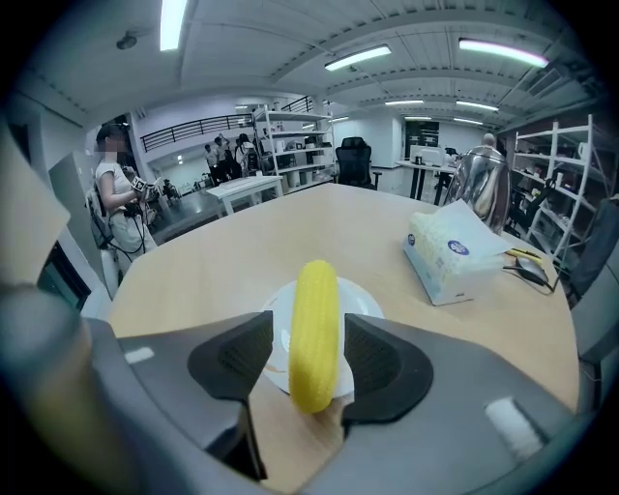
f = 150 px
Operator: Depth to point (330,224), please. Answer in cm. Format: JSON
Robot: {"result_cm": 38.3}
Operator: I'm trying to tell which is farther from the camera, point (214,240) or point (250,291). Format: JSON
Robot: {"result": "point (214,240)"}
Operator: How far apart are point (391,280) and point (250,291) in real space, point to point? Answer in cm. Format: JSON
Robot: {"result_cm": 22.7}
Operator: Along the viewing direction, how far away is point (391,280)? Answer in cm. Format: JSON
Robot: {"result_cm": 20.6}
